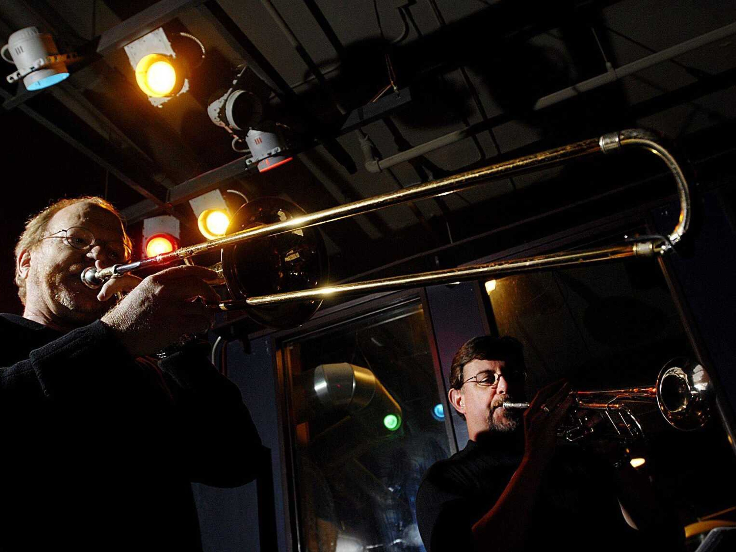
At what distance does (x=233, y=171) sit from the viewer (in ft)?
12.4

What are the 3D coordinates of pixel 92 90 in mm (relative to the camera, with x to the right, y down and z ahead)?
(-1769, -1193, 3588)

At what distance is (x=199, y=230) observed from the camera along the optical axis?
14.4ft

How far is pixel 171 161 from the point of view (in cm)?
404

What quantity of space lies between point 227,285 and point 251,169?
1920mm

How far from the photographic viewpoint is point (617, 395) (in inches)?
110

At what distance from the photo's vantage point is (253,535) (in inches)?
160

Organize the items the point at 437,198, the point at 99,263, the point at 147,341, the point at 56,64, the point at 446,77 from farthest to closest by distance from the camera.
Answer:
the point at 437,198 > the point at 446,77 > the point at 56,64 > the point at 99,263 > the point at 147,341

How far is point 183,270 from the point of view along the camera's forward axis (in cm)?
149

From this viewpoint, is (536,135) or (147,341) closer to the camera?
(147,341)

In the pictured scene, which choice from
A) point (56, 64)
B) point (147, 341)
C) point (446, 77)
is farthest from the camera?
point (446, 77)

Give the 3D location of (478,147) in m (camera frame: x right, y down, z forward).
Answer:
(0.79, -0.91, 3.99)

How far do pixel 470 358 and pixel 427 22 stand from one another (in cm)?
198

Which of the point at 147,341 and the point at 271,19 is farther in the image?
the point at 271,19

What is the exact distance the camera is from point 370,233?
15.9 feet

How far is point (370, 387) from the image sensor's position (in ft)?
15.7

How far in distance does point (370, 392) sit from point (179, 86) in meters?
2.81

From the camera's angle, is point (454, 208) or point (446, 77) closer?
point (446, 77)

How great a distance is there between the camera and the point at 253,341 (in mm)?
4857

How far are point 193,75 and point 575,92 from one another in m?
2.29

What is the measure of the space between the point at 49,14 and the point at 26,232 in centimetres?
177

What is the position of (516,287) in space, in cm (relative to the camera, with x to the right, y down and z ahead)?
(118, 9, 449)

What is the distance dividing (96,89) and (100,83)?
0.06m
